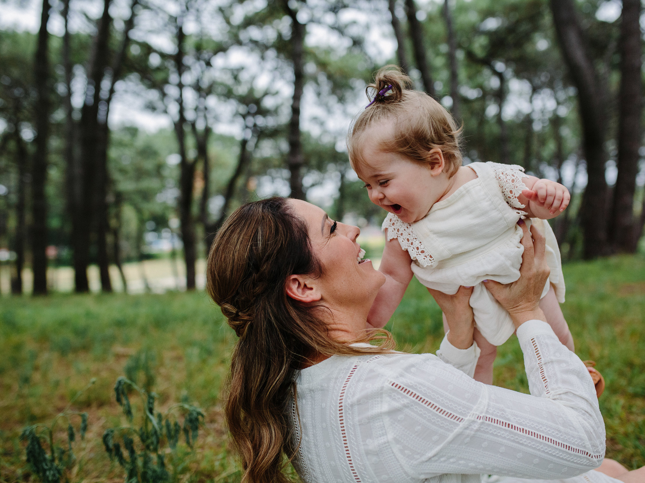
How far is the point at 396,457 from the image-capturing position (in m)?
1.13

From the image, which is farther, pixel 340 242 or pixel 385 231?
pixel 385 231

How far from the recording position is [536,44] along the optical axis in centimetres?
1693

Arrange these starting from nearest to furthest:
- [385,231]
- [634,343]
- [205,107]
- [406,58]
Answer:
[385,231] → [634,343] → [406,58] → [205,107]

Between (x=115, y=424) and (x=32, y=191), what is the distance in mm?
10403

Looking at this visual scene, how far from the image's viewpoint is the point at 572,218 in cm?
2613

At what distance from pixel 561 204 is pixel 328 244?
86 cm

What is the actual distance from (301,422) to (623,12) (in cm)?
1188

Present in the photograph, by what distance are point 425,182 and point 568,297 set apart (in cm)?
476

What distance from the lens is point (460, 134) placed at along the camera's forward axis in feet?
6.05

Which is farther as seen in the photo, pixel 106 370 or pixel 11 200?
pixel 11 200

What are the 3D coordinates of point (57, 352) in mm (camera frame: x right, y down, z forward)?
(-2747, 1155, 4557)

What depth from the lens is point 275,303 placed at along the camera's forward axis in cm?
136

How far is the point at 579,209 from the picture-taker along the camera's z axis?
50.2ft

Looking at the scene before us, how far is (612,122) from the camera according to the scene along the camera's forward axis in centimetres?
2007

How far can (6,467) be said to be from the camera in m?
2.45

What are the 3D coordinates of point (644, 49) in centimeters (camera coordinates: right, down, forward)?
(1213, -726, 1580)

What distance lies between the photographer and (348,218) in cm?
2880

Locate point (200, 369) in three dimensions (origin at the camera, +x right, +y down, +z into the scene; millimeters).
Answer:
(-1066, 1125, 3804)

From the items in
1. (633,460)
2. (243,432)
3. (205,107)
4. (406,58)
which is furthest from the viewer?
(205,107)

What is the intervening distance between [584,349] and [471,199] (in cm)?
262

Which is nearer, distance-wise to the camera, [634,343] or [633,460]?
[633,460]

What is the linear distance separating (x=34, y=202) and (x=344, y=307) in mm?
11898
